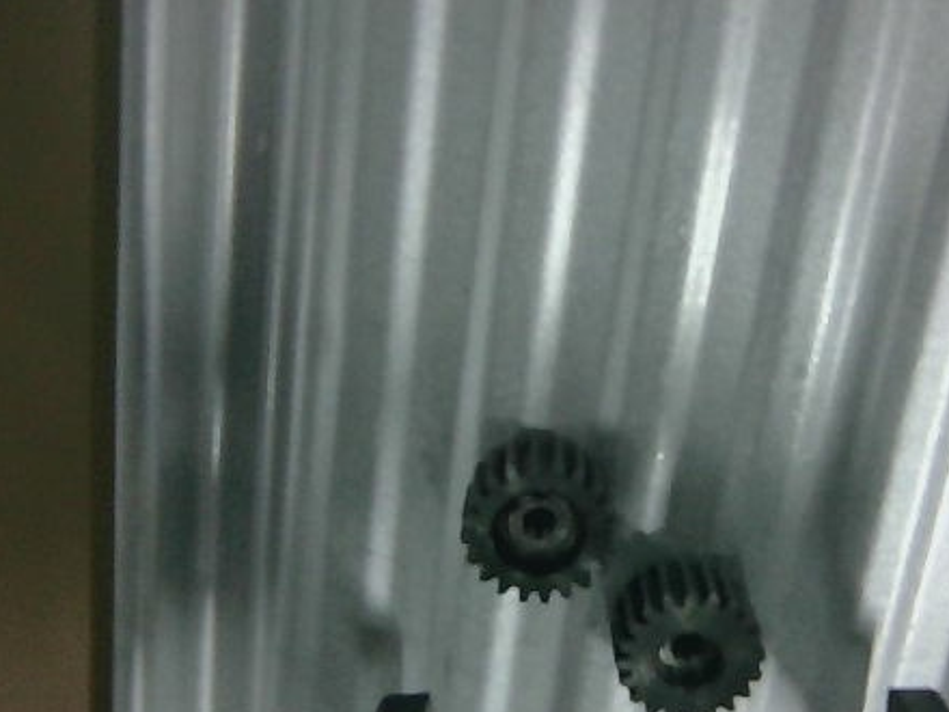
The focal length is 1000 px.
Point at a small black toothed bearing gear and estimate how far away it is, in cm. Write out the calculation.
Location: (538, 510)
Endpoints: (514, 585), (563, 437)
Size in pixels = sqrt((563 - 514)**2 + (585 - 437)**2) = 156 px
True size ~ 2.1 cm
Depth = focal length * true size / size in pixels = 1000 * 2.1 / 156 = 13.5 cm
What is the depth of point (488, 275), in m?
0.139
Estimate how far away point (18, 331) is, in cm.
14.2
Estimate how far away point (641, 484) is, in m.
0.148
